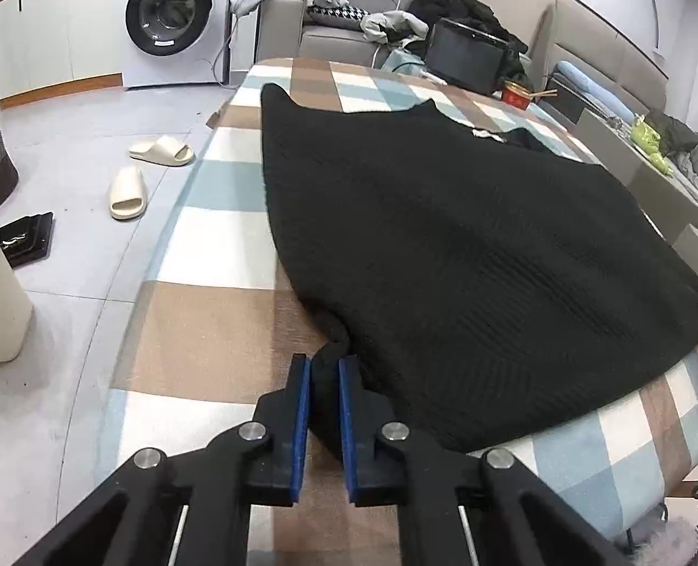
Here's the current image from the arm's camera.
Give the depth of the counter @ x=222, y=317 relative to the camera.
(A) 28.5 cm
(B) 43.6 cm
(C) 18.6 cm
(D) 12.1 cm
C
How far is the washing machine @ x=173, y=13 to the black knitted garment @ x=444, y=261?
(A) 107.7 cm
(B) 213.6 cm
B
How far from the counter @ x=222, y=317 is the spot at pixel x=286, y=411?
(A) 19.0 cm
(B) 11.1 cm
B
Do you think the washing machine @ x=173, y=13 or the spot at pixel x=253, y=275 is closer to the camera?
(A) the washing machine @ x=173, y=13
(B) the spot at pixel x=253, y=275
B
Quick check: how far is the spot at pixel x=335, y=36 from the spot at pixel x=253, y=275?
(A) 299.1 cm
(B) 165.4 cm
B
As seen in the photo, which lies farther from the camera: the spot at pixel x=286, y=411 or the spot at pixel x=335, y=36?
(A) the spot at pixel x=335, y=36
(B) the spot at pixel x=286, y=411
A
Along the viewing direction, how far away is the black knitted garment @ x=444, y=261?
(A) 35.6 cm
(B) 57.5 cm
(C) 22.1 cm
C
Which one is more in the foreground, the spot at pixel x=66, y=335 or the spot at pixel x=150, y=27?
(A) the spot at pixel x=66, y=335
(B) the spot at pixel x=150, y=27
A
